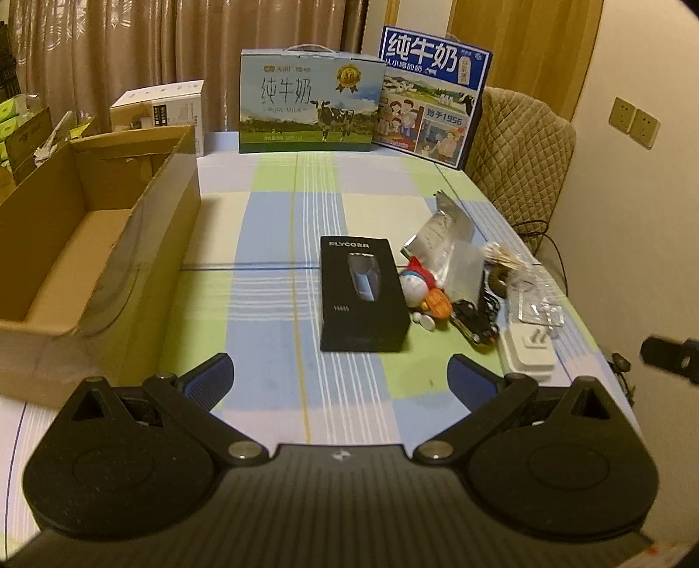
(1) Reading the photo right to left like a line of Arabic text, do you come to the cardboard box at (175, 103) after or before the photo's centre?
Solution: after
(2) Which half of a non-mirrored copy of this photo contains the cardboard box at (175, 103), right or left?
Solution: left
